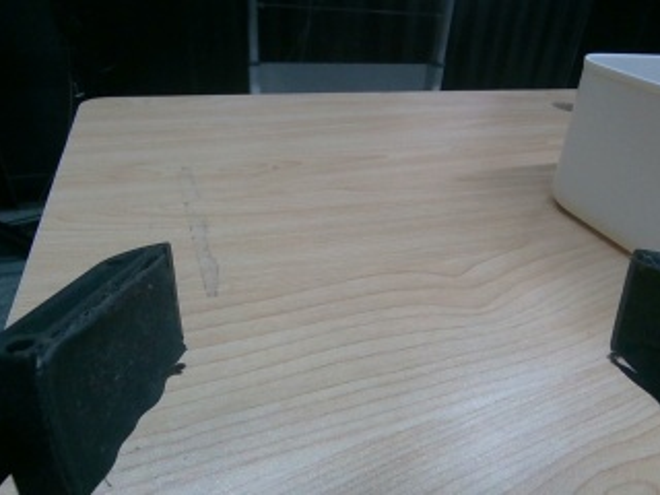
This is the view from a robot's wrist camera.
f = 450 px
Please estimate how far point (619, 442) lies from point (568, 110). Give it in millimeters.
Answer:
Roughly 483 millimeters.
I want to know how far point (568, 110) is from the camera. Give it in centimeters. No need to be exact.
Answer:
I'd estimate 53 centimeters.
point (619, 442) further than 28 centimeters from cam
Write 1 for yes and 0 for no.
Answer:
0
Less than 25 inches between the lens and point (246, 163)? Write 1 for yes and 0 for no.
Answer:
1
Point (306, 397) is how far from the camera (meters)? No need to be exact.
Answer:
It's 0.17 meters away.
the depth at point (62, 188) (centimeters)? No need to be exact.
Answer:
The camera is 30 centimeters from point (62, 188).
